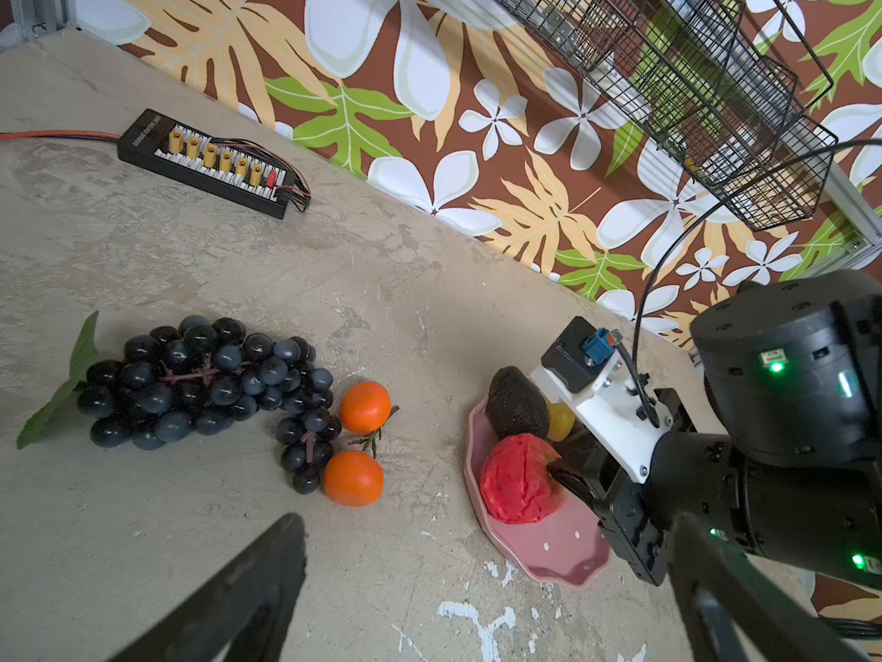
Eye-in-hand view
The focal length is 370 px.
- the fruit bowl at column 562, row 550 lateral side vs the fingertips: Right.
- vertical error from the gripper axis to the fruit bowl, wrist view: Down 25.5 centimetres.
- forward reach from the gripper tips to the fruit bowl: 17.0 centimetres.
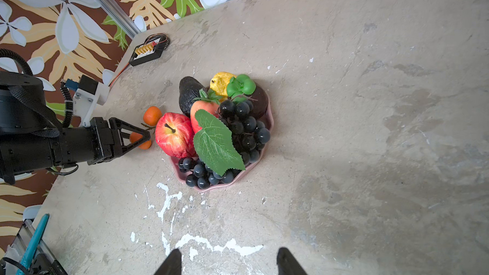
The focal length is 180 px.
- the bumpy black avocado lateral side vs the fingertips: Left.
- vertical error from the gripper axis to the bumpy black avocado, wrist view: Up 4.5 centimetres.
- forward reach from the gripper tips to the bumpy black avocado: 26.5 centimetres.
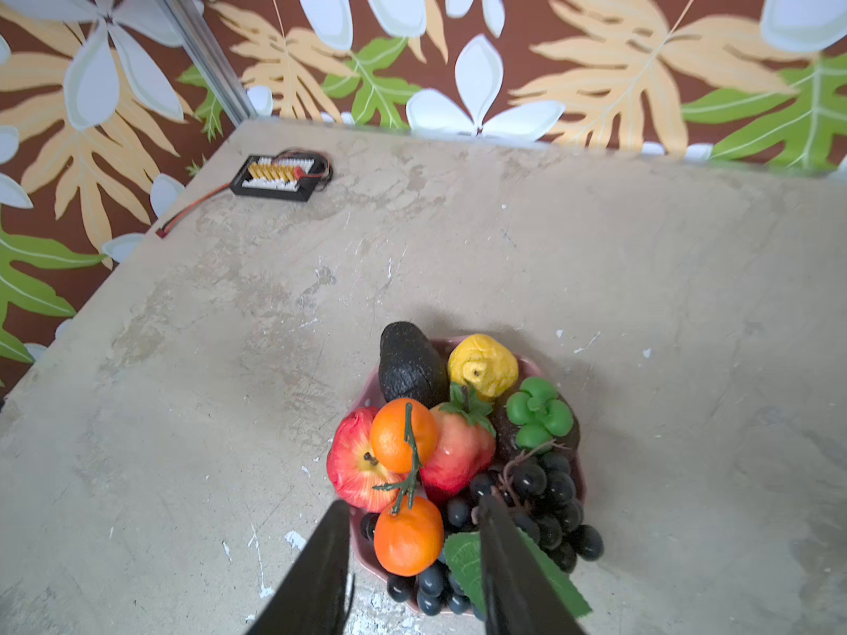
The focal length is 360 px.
- forward reach from the gripper tips to the bumpy black avocado at column 413, row 366: 17.3 centimetres.
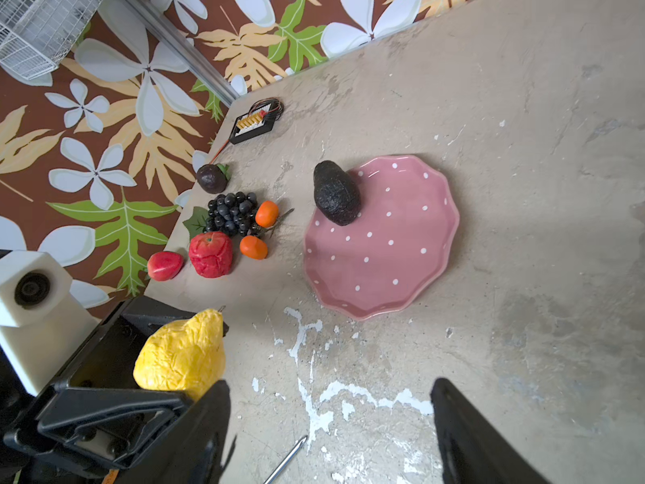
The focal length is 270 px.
- forward reach from the gripper tips to the dark bumpy plastic avocado at column 335, row 192: 25.3 centimetres.
